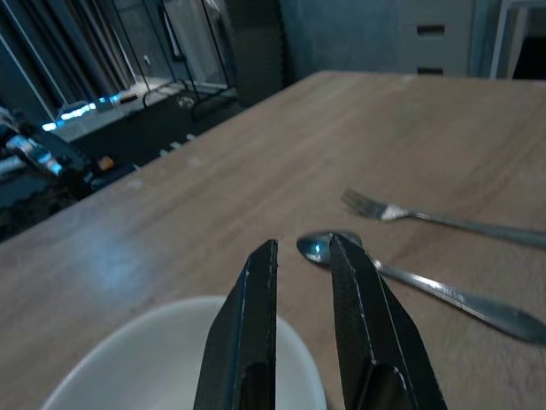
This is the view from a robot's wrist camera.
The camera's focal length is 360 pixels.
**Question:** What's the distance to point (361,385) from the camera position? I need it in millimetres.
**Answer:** 69 millimetres

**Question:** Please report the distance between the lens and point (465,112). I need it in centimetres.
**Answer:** 45.4 centimetres

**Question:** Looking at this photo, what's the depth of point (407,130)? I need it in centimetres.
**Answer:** 45.2 centimetres

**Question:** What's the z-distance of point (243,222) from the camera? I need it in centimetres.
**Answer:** 37.2 centimetres

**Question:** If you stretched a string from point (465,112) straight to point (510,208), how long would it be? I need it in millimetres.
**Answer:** 202 millimetres

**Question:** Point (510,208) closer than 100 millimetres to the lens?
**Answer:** No

